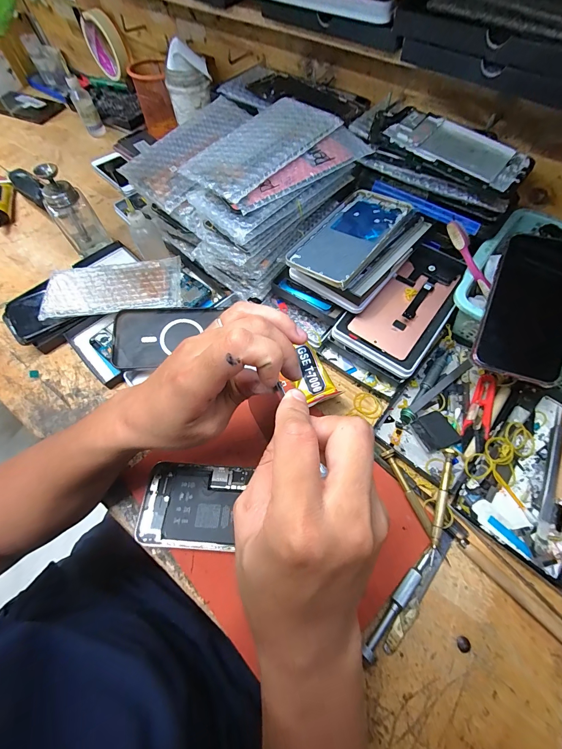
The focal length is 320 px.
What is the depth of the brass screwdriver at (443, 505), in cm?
30.5
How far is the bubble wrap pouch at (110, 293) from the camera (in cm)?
42.5
